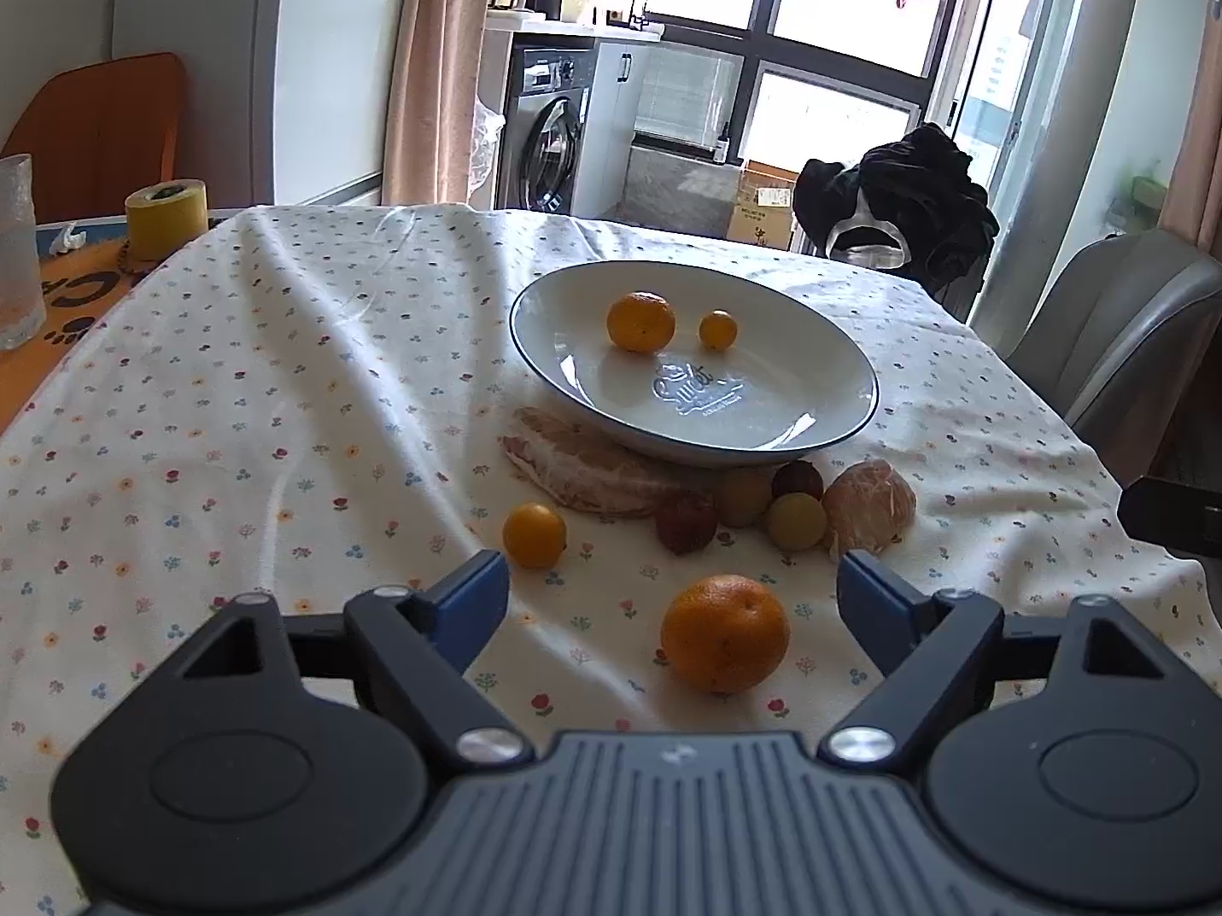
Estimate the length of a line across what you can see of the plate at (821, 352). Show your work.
Actual size: about 19.9 cm
Edge pixels: (509, 320), (874, 411)
Size in pixels = sqrt((874 - 509)^2 + (411 - 320)^2) = 376 px
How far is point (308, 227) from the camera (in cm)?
47.9
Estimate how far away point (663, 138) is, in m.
2.845
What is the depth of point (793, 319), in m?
0.413
